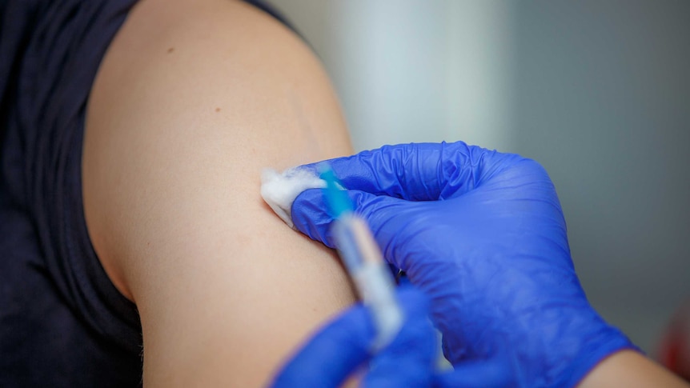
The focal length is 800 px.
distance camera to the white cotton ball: 341 mm.
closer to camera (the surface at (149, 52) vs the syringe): The syringe.
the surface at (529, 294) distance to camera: 310 mm.
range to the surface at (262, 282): 319 mm.
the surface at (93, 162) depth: 376 mm.
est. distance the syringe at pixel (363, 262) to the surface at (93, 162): 176 mm.
